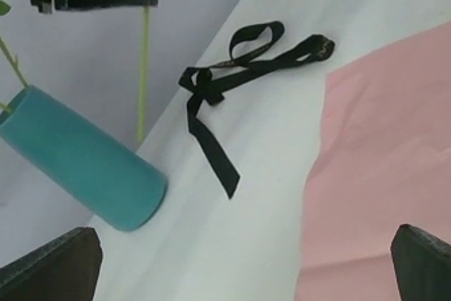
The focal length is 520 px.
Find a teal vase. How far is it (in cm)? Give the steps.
Location: (105, 177)
Endpoints: (10, 108), (154, 211)
Apparent span = sqrt((154 - 10)^2 + (211 - 108)^2) = 177 px
True span ≈ 21.5 cm
Distance from the camera = focal length * true span / apparent span = 520 * 21.5 / 177 = 63.2 cm
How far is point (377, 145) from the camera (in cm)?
49.6
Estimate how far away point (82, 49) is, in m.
0.808
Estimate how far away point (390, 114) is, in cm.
51.1
